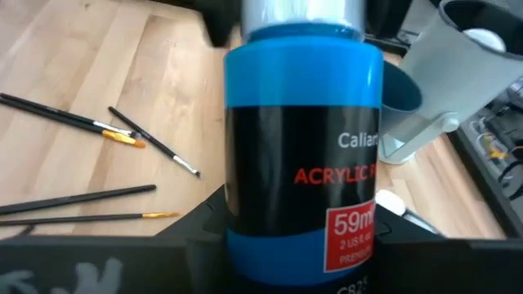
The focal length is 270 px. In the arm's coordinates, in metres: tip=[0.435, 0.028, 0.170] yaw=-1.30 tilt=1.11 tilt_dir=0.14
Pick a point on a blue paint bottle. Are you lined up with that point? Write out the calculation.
Blue paint bottle: at (302, 139)
Spot straight below the gripper: (284, 193)
Error right in the picture ~ -0.015 m (measured in the arm's xy plane; from this camera angle, the point appears right of the landing spot)
Error up in the picture ~ -0.021 m (measured in the arm's xy plane; from this camera angle, the point appears above the landing spot)
Picture right, in the arm's axes = (cos(yaw), sin(yaw)) = (cos(-1.30), sin(-1.30)) = (0.267, -0.964)
Picture up, in the arm's axes = (-sin(yaw), cos(yaw)) = (0.964, 0.267)
Move = error right * picture right + error up * picture up = -0.015 * (0.267, -0.964) + (-0.021) * (0.964, 0.267) = (-0.024, 0.009) m
Goal = tip + move = (0.435, 0.028) + (-0.024, 0.009) = (0.411, 0.037) m
Distance to move = sqrt((-0.024)**2 + 0.009**2) = 0.026 m
Lined up (within 0.02 m)? 0.026 >= 0.02, so no
